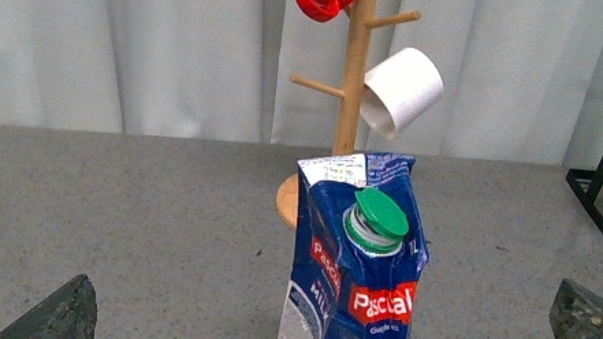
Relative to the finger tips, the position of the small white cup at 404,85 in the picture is higher.
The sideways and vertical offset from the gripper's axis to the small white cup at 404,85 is 11.8 centimetres to the right and 9.9 centimetres down.
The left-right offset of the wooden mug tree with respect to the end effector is 7.0 centimetres to the right.
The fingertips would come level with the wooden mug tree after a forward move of 40.6 centimetres.
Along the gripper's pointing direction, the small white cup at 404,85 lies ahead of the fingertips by 42.1 centimetres.
